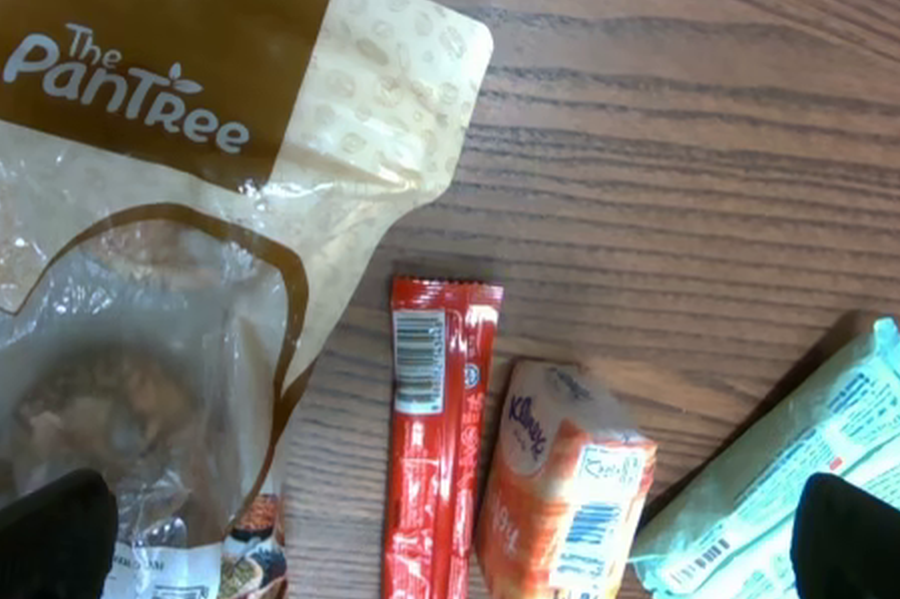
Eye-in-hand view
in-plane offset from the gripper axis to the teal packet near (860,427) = 14 centimeters right; 7 centimeters down.
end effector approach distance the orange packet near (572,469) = 6 centimeters.
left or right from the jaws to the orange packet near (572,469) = Right.
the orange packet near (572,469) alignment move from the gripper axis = 3 centimeters right; 5 centimeters down.
